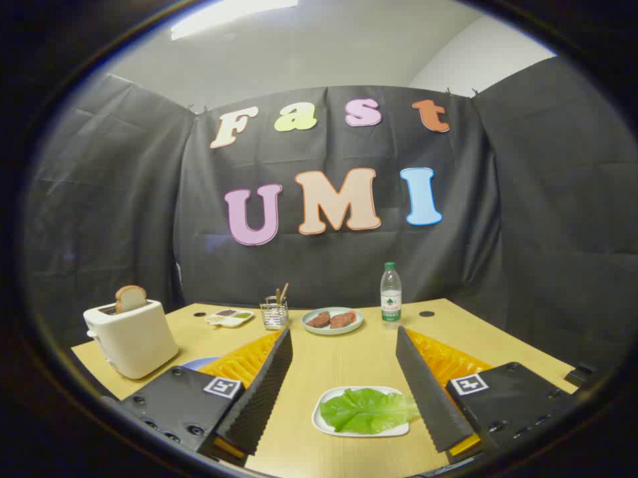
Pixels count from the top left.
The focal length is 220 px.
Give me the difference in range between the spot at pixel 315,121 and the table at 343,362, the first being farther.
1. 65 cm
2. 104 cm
1. 65 cm
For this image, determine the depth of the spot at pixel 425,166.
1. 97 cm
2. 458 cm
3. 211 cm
1. 97 cm
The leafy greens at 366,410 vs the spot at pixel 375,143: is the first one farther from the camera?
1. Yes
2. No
2. No
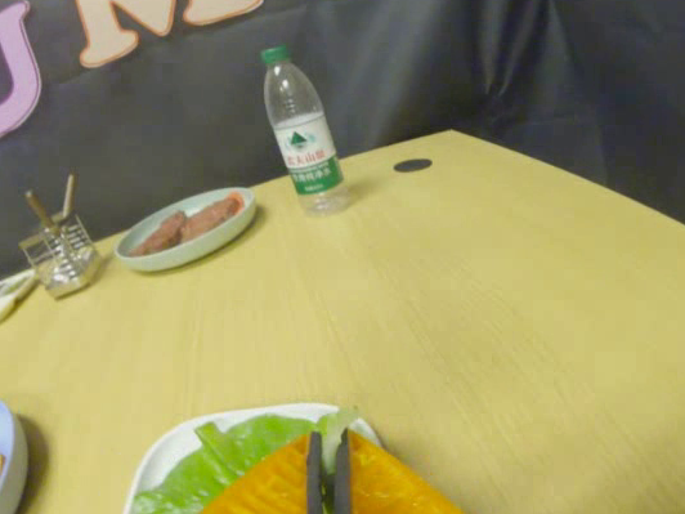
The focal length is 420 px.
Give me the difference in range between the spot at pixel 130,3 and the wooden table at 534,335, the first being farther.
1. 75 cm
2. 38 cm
2. 38 cm
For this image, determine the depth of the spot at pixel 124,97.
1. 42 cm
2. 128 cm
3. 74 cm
3. 74 cm
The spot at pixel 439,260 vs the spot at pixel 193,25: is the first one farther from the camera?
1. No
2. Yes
1. No
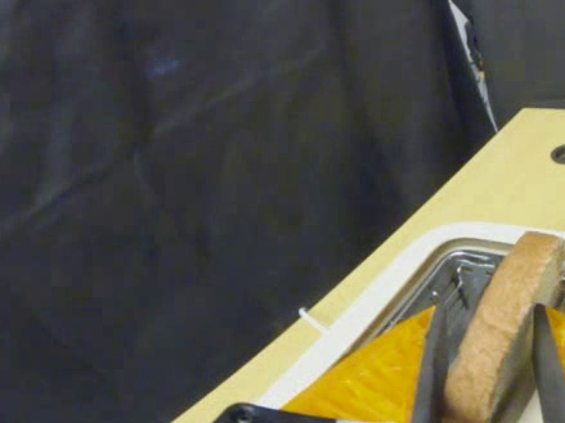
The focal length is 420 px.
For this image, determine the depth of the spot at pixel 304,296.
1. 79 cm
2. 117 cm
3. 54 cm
1. 79 cm
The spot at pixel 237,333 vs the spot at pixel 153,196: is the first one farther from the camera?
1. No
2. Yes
2. Yes
